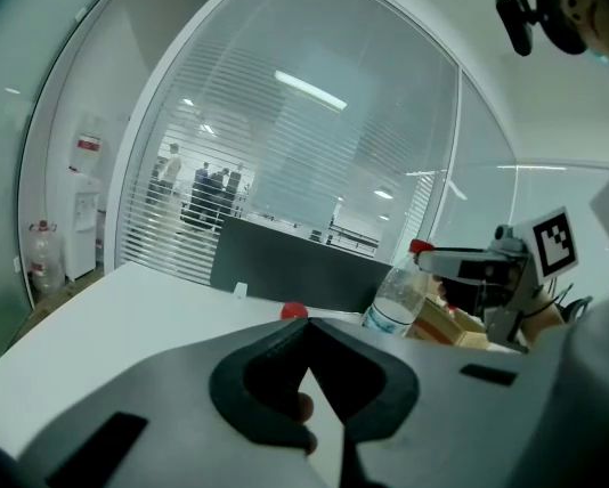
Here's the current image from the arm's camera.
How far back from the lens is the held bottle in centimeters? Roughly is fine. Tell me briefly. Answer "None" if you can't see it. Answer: 19 centimetres from the camera.
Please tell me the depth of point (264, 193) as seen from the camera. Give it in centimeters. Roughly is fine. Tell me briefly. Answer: Approximately 55 centimetres.
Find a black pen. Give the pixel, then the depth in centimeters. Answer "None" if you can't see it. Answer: None
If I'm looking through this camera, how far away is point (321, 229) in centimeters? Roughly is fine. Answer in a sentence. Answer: That's 64 centimetres.
